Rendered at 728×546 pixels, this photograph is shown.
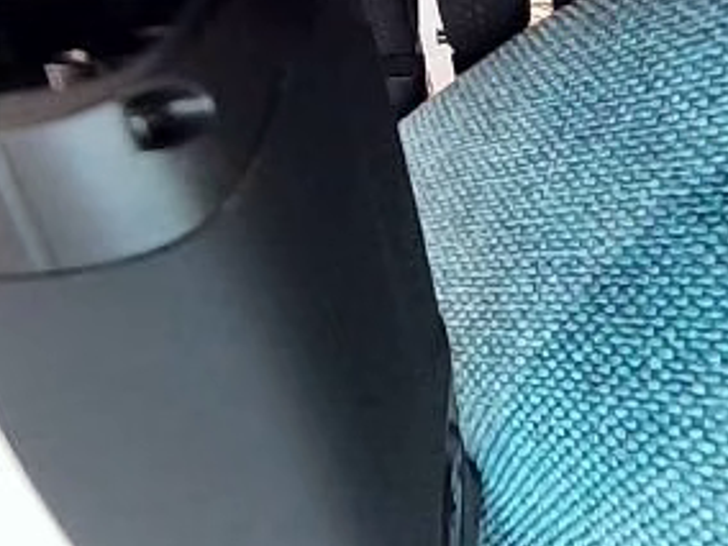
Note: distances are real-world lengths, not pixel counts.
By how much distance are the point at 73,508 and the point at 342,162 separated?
34 millimetres

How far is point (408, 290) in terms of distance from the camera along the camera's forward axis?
0.239ft

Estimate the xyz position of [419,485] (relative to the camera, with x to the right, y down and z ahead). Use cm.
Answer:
(0.5, 2.0, 7.6)

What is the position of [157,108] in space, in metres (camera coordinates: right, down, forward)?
(-0.013, -0.010, 0.050)

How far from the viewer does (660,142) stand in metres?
0.080

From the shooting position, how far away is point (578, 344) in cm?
8.6

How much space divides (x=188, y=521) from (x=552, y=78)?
63mm

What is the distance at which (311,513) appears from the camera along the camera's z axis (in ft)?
0.222

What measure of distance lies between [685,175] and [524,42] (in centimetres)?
3.3

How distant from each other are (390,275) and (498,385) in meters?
0.032

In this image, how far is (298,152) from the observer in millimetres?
57

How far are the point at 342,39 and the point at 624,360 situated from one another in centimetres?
4.5

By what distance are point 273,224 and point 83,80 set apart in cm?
1.5

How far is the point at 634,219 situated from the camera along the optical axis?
82 millimetres

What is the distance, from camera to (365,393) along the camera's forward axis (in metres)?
0.067

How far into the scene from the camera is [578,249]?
87 millimetres

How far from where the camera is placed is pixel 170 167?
0.170 ft

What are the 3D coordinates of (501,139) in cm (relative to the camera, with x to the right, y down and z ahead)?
(1.8, -1.7, 9.8)
